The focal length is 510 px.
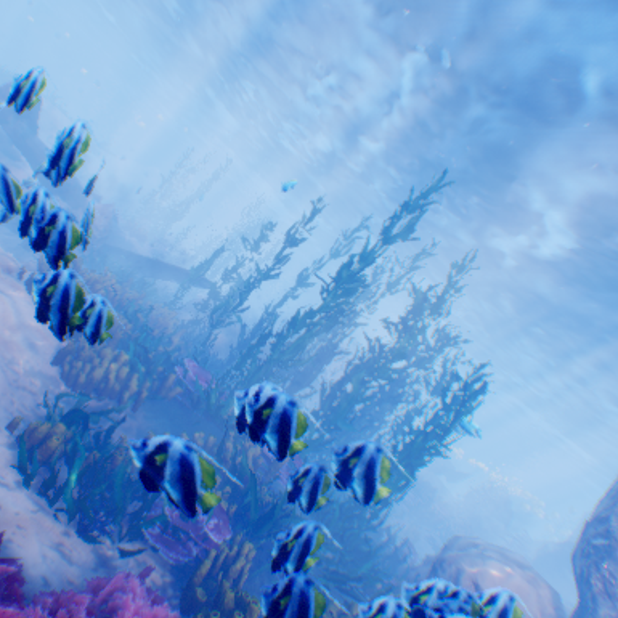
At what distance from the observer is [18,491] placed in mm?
6216

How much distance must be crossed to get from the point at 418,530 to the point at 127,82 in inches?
2779

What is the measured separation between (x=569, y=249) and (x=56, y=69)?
187 feet

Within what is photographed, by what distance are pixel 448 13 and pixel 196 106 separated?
39.7 metres

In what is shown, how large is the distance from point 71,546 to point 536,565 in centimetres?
2780

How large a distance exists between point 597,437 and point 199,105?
142 ft

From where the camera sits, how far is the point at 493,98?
15803 mm

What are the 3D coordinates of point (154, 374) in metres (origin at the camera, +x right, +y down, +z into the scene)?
(-3.39, 1.40, 10.92)

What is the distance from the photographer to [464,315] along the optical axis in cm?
4058

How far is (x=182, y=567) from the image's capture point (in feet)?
24.6

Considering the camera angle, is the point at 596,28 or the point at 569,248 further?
the point at 569,248

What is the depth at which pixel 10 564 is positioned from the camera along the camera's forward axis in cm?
478

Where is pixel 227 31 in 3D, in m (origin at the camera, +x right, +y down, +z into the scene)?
(-4.47, -14.94, 26.22)

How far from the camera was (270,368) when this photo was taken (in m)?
13.3

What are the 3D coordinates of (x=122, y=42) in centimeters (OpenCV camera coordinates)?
(-1915, -2735, 4880)

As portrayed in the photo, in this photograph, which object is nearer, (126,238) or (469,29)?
(469,29)

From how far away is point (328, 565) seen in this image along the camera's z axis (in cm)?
978

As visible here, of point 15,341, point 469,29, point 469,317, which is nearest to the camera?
point 15,341

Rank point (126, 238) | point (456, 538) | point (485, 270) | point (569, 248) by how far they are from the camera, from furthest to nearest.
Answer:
point (485, 270) → point (126, 238) → point (569, 248) → point (456, 538)

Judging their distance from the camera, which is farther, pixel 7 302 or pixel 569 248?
pixel 569 248

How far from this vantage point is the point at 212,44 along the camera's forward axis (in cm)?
2961

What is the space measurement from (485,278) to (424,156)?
10.2 meters

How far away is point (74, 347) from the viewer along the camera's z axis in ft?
32.6
